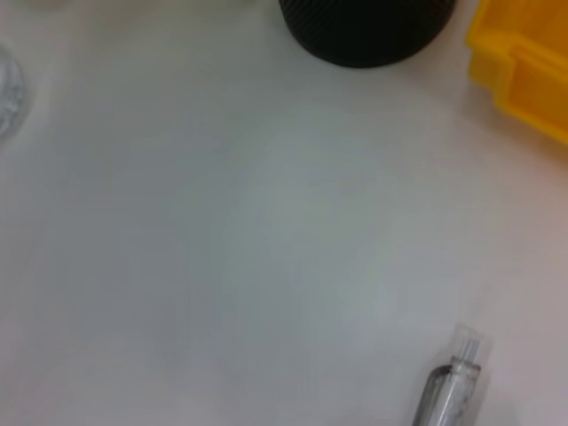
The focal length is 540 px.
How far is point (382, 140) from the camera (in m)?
0.226
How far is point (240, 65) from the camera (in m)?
0.247
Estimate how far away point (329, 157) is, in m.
0.229
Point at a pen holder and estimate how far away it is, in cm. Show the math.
Location: (364, 31)
Endpoints: (291, 34), (437, 34)
Apparent span = 437 − 291 = 146 px
Real span ≈ 6.2 cm
Distance from the camera = focal length × real span / apparent span = 540 × 6.2 / 146 = 22.9 cm
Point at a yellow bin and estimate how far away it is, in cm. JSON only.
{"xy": [524, 71], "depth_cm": 16.8}
